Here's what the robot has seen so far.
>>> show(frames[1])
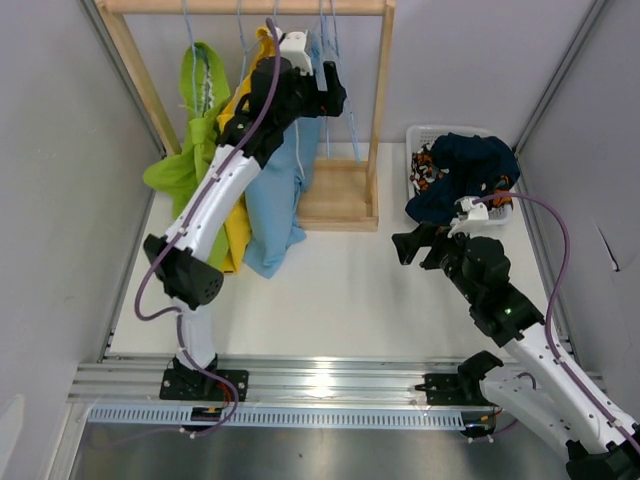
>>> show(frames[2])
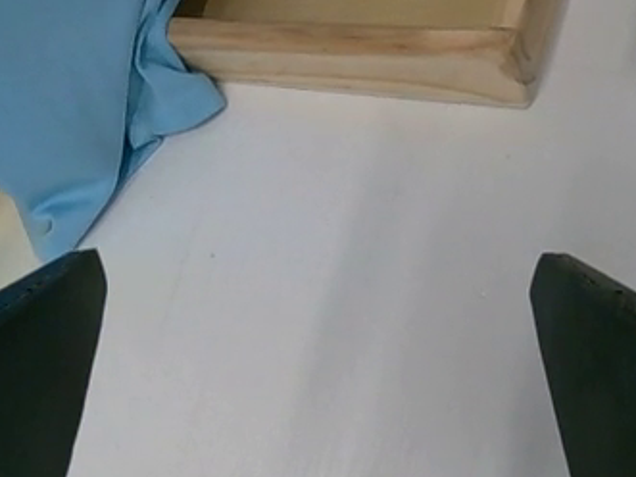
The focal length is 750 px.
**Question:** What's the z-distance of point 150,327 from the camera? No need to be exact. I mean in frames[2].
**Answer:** 456 millimeters

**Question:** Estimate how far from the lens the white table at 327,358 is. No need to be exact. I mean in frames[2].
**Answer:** 400 millimeters

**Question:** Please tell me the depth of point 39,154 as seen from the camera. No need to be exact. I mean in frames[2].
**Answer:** 452 millimeters

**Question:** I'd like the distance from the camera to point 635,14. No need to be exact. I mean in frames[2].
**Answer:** 405 millimeters

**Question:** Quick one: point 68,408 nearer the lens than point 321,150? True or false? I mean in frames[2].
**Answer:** True

